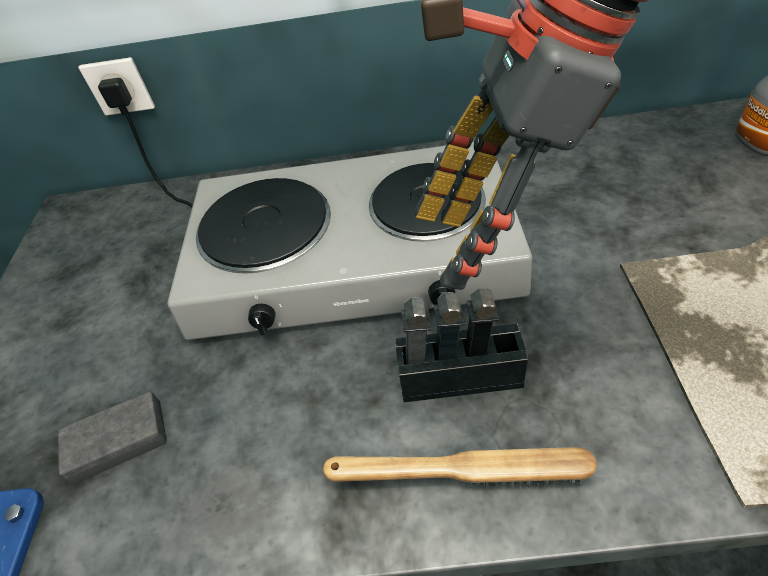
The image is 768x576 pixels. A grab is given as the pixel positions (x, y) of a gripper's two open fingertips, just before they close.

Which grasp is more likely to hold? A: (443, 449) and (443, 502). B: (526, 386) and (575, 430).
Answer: A

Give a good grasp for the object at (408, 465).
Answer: [[441, 453], [487, 506]]

